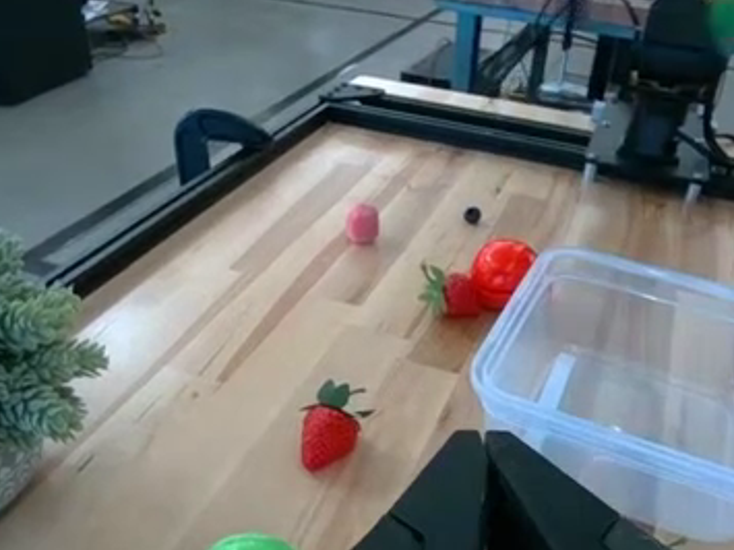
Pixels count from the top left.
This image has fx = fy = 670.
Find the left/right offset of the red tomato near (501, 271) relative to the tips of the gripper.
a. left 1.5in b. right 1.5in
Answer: b.
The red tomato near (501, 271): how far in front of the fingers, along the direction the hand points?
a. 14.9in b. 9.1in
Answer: a.
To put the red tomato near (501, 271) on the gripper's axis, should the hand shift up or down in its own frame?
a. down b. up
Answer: a.
